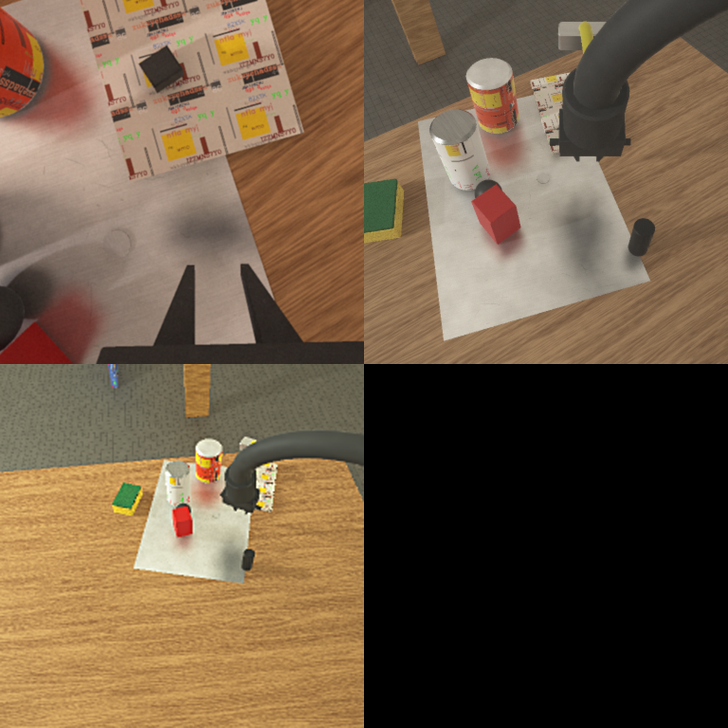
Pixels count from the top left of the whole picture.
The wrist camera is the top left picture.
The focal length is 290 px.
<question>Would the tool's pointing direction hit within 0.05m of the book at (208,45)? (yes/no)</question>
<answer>no</answer>
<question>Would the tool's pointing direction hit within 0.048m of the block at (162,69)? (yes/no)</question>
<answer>no</answer>
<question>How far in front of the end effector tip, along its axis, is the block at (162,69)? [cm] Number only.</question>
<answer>5.8</answer>
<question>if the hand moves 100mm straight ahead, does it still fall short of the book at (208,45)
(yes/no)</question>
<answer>no</answer>
